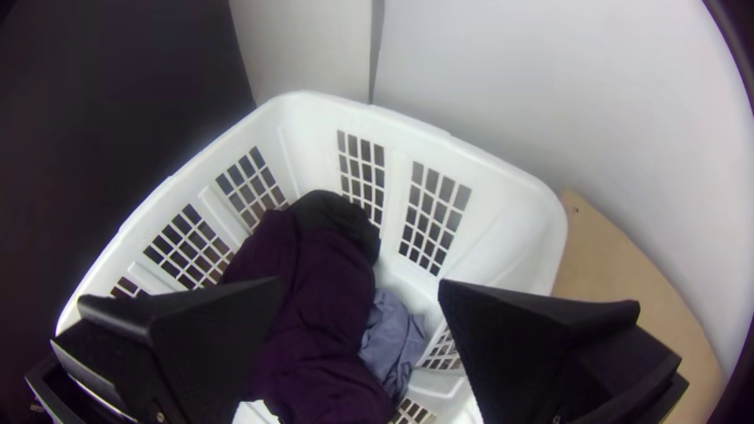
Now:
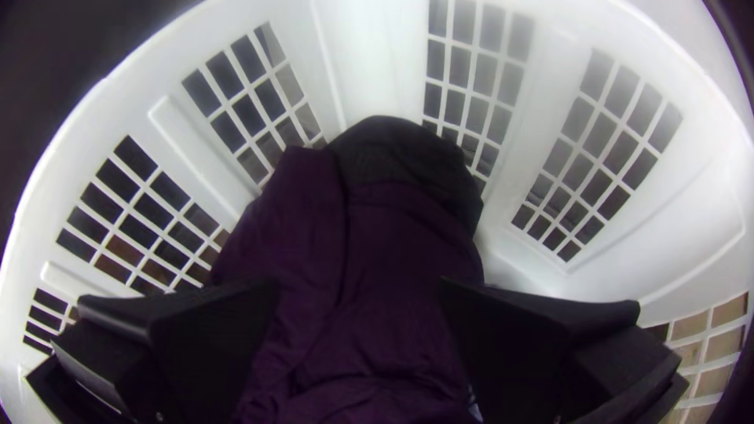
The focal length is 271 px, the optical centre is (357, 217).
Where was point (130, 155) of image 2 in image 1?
[189, 213]
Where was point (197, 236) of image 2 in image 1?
[217, 255]
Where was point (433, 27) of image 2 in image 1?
[340, 148]
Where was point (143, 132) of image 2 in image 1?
[196, 202]
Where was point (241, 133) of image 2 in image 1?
[243, 203]
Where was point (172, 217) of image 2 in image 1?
[206, 243]
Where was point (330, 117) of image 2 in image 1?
[291, 191]
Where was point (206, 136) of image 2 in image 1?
[226, 204]
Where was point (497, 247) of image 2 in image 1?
[392, 268]
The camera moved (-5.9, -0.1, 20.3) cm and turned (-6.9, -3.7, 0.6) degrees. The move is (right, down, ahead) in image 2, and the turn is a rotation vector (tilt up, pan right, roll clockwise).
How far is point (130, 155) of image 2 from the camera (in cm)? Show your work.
In image 1: (189, 213)
Lens distortion: too large to triangulate
Depth ~ 13.0 cm
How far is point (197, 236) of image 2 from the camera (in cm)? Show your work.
In image 1: (217, 255)
Lens distortion: too large to triangulate
Depth ~ 20.1 cm
